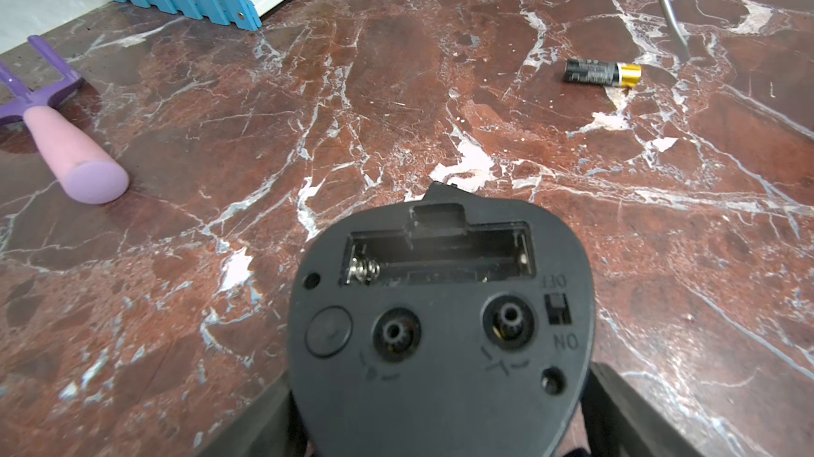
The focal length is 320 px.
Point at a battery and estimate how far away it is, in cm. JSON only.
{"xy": [615, 74], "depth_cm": 21.8}
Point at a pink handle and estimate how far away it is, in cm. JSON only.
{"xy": [91, 177], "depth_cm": 17.2}
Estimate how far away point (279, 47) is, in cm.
27.6
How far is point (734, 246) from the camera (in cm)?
15.2
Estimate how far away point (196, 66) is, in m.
0.265
